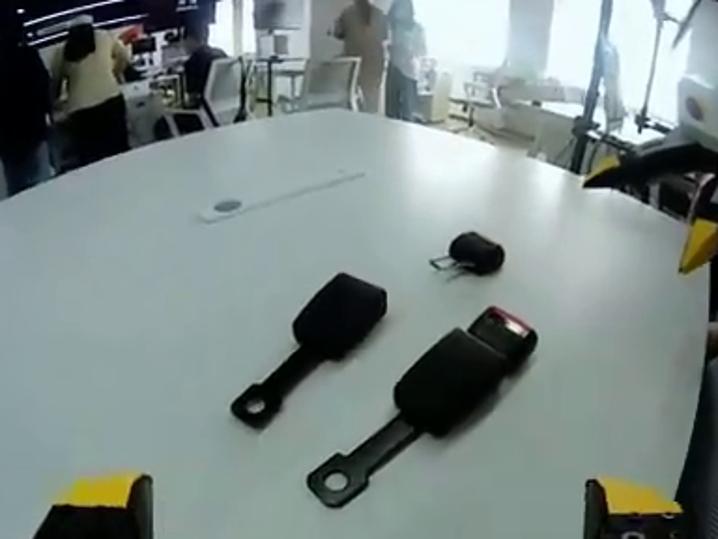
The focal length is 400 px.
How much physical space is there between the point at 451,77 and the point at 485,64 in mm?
455

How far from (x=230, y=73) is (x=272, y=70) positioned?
4.208 feet

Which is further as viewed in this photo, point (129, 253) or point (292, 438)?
point (129, 253)

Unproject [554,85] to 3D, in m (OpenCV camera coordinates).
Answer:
(2.012, -1.936, 3.428)

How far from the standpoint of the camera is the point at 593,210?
599mm

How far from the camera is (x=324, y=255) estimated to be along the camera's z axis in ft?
1.405

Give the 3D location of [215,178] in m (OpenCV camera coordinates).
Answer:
(-0.244, -0.157, 0.633)

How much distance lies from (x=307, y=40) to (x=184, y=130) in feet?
11.577

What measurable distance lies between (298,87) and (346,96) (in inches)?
17.25

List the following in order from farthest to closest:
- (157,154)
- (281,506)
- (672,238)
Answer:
(157,154) > (672,238) > (281,506)

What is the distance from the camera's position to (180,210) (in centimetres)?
52.3

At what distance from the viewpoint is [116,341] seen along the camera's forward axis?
294mm

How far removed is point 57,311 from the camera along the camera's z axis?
31.7 cm

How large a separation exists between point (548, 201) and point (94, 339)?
2.192 feet

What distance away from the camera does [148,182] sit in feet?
2.074

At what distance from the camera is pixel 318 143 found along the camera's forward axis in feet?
2.686

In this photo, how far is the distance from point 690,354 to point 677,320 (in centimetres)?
6.0

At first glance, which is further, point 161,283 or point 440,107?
point 440,107

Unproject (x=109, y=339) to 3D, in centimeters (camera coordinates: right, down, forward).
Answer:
(-22.0, 5.9, 29.5)

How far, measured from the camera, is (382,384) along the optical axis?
0.278 m

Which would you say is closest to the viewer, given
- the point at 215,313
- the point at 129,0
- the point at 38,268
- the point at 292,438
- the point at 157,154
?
the point at 292,438

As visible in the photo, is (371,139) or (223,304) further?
(371,139)

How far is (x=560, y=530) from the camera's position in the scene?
0.177m
